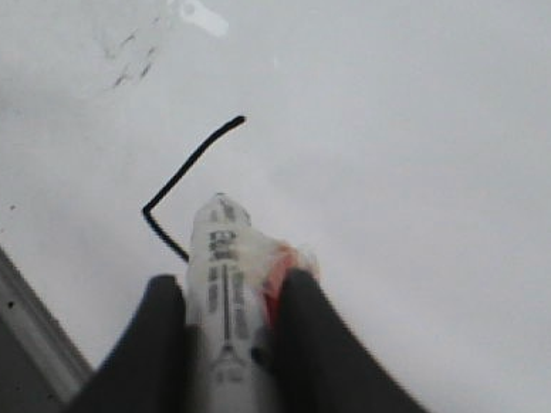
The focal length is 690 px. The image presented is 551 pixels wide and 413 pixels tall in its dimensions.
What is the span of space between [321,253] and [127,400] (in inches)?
5.99

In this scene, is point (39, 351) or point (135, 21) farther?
point (39, 351)

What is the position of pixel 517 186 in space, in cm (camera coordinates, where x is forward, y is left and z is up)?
(19.7, -6.6, 0.6)

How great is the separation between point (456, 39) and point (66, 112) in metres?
0.16

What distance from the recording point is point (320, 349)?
0.294 feet

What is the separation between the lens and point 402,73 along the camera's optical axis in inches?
8.27

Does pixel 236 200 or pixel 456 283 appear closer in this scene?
pixel 456 283

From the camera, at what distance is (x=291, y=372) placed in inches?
3.63

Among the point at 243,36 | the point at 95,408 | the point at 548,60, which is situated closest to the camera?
the point at 95,408

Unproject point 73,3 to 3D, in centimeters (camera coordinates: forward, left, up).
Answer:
(27.2, 8.2, 8.2)

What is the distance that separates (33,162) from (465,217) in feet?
0.58

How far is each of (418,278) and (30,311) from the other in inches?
6.30

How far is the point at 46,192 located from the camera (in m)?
0.28

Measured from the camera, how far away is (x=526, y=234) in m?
0.20

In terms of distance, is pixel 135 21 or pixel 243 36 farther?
pixel 135 21

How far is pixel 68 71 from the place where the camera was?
0.900 ft

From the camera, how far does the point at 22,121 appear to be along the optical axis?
288mm

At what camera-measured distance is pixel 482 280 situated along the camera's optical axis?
0.667ft

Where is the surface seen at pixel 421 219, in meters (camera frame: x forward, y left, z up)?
(0.210, -0.043, -0.004)

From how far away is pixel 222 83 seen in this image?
0.24 metres

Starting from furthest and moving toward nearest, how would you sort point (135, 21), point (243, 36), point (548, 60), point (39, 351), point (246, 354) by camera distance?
point (39, 351), point (135, 21), point (243, 36), point (548, 60), point (246, 354)

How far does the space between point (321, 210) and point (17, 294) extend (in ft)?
0.46

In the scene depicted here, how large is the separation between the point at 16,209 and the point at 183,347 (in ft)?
0.72
